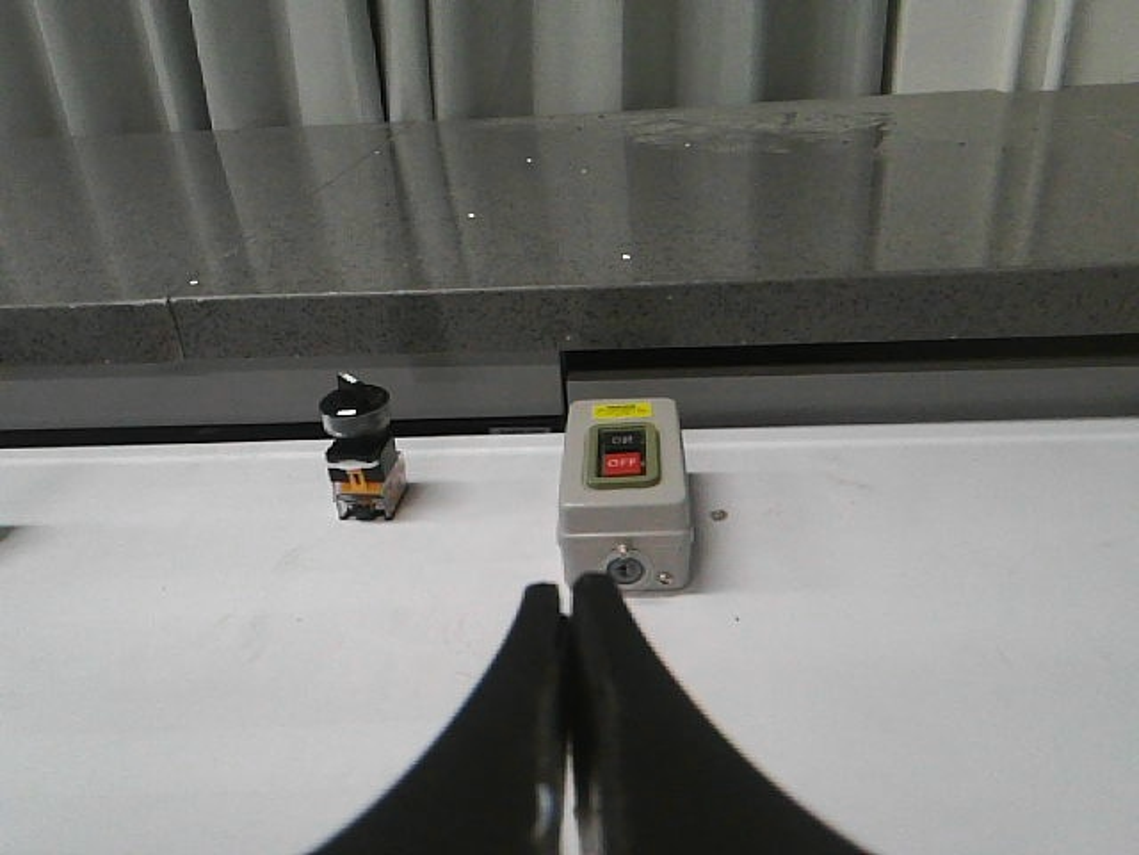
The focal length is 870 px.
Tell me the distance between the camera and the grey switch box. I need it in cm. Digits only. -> 38.0
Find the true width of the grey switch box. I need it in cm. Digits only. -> 5.7
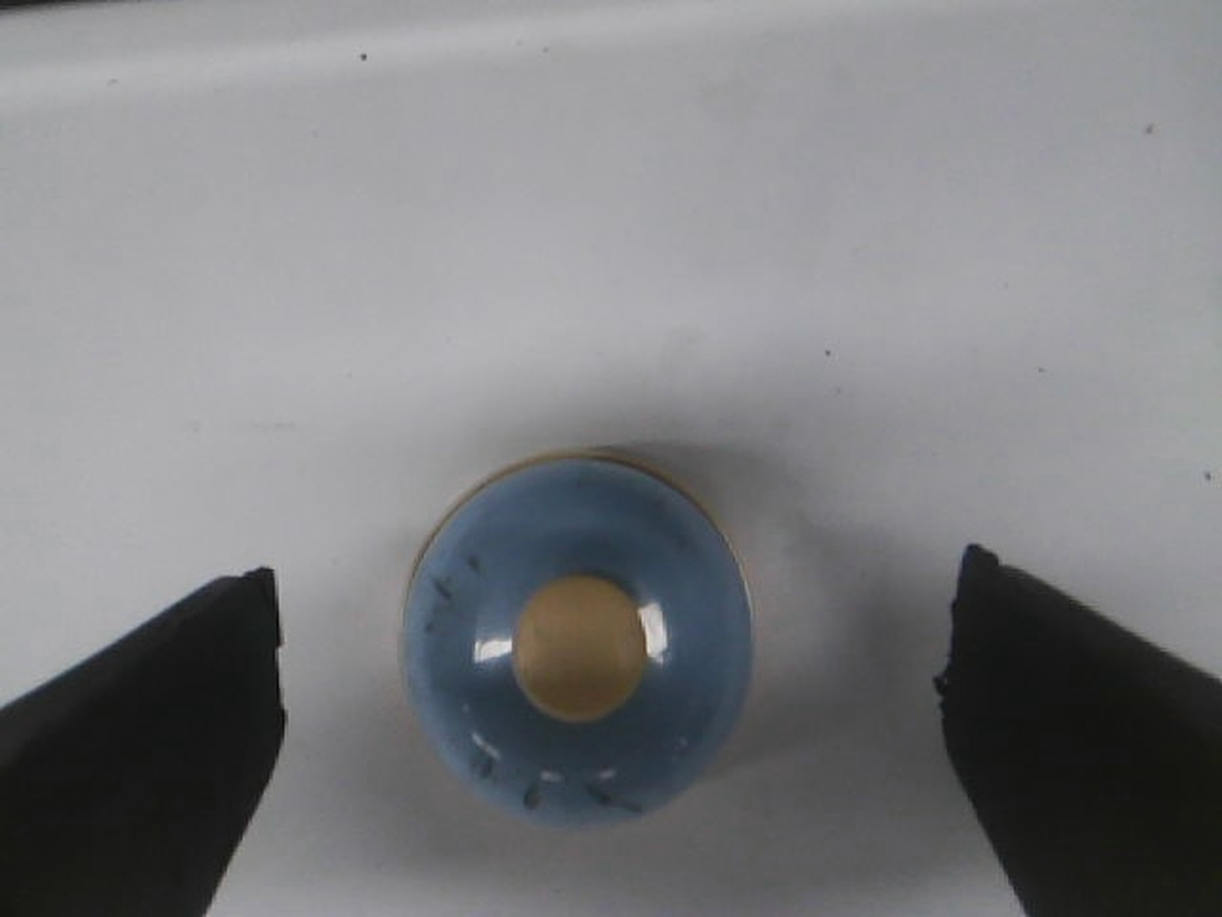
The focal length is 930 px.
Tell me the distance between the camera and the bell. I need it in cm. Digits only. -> 14.0
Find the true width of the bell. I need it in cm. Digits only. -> 5.6
